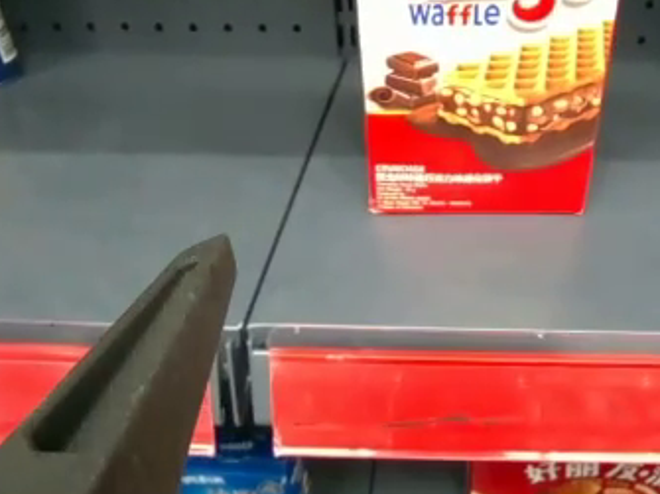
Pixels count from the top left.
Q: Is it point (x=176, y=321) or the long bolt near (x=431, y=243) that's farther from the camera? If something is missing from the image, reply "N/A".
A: N/A
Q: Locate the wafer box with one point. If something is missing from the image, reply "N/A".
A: (x=483, y=61)
